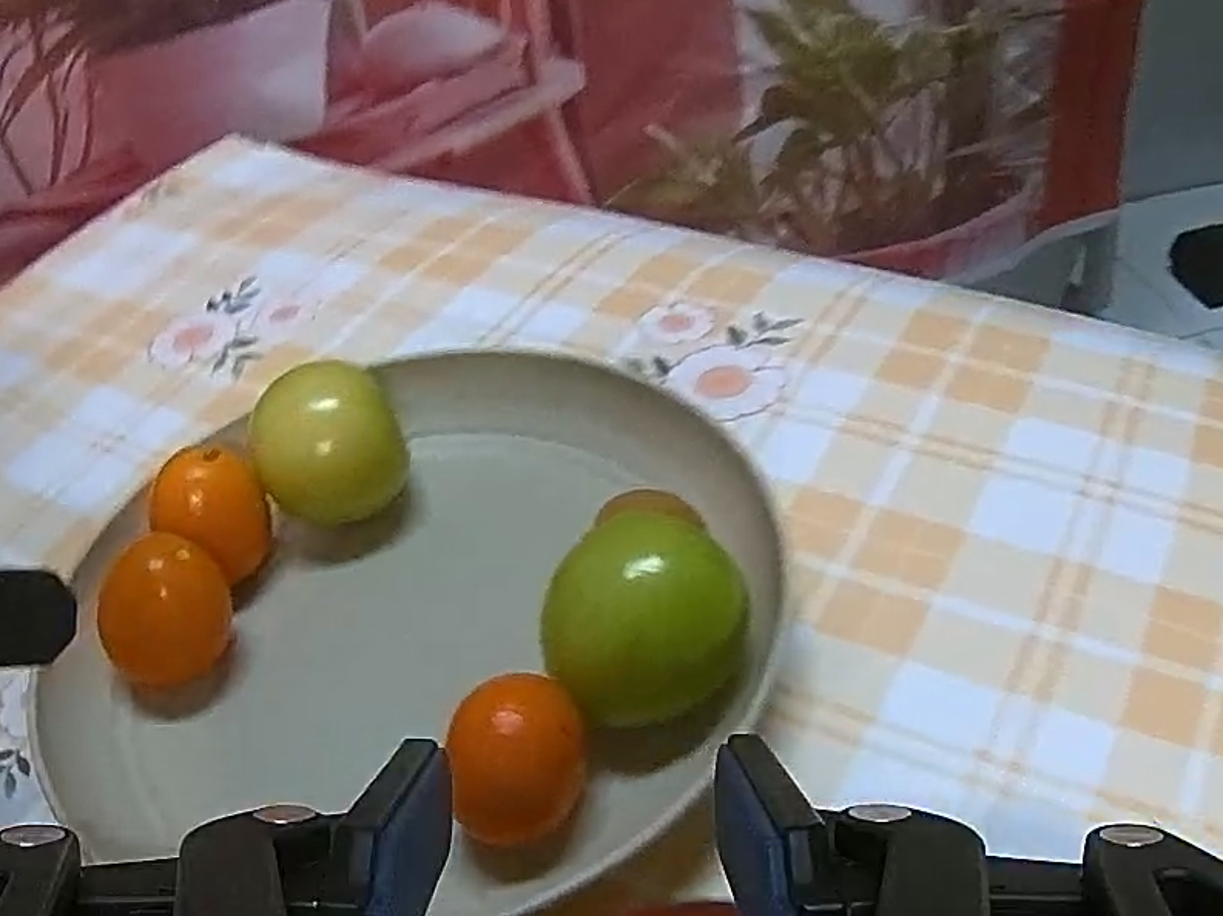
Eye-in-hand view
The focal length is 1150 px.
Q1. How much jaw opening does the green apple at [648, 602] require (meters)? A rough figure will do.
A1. 0.05 meters

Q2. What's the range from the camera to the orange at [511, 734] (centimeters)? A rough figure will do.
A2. 23 centimeters

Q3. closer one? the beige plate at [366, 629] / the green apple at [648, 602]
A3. the green apple

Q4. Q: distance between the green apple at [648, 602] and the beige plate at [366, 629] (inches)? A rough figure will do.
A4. 4 inches

